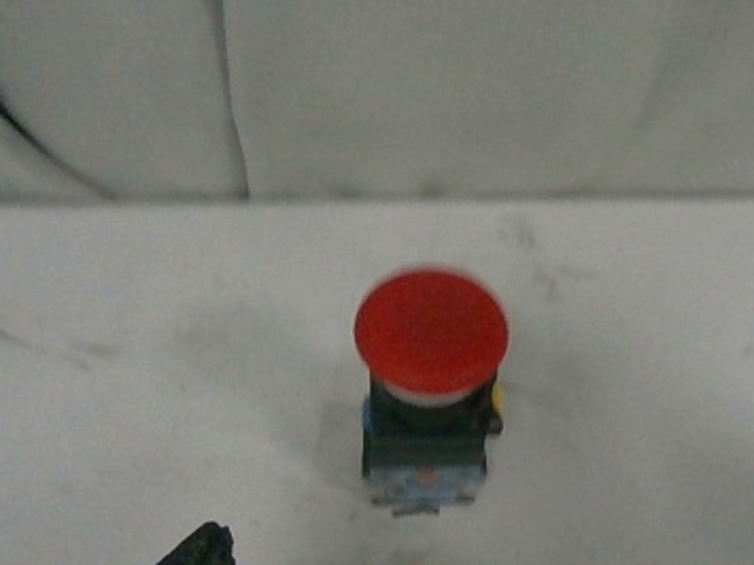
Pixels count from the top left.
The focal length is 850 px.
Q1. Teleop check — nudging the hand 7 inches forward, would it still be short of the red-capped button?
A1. no

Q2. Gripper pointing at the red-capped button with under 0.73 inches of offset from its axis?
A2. no

